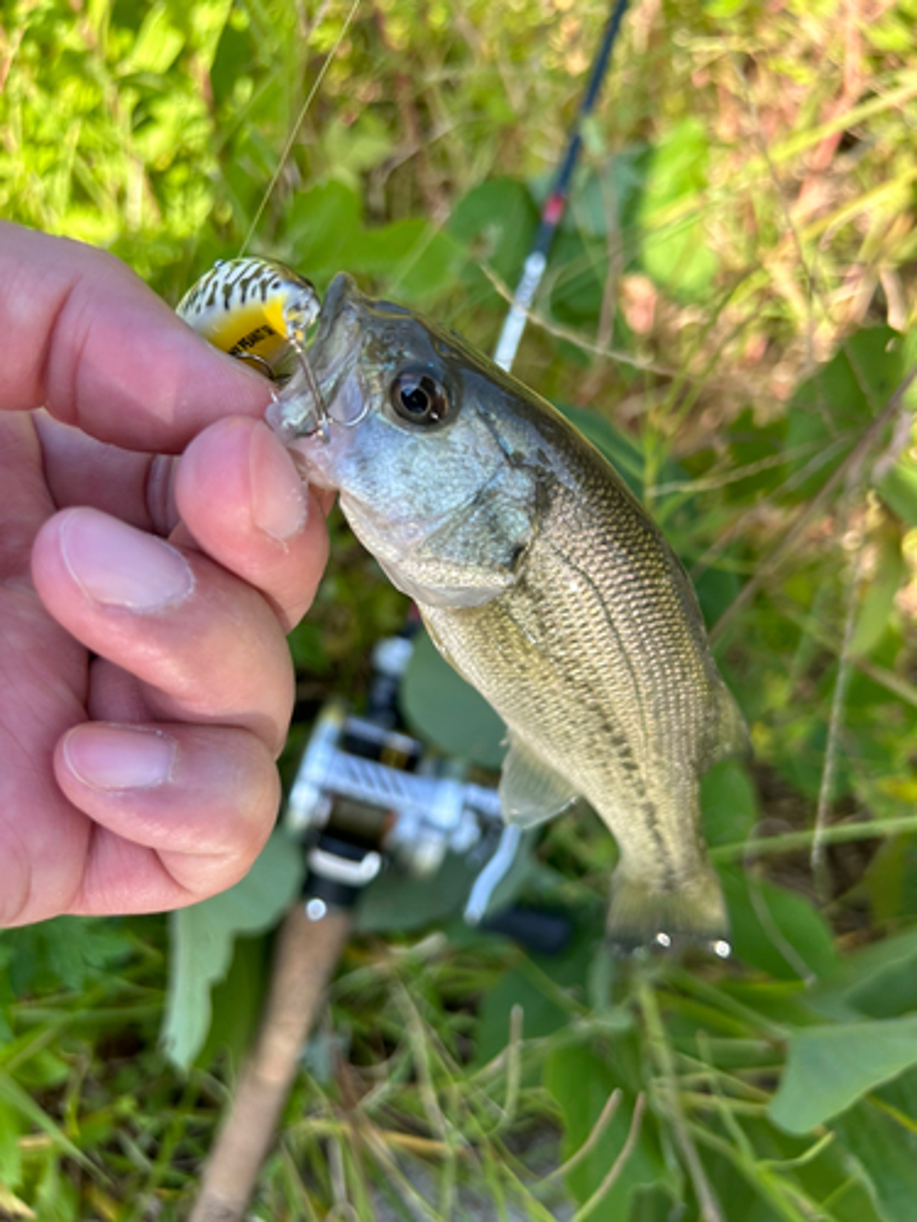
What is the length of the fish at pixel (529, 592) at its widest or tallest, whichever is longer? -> 12.8cm
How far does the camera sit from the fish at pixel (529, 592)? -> 15.7cm
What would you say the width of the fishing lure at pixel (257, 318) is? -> 1.5cm
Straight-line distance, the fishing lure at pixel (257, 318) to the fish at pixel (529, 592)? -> 6.0cm
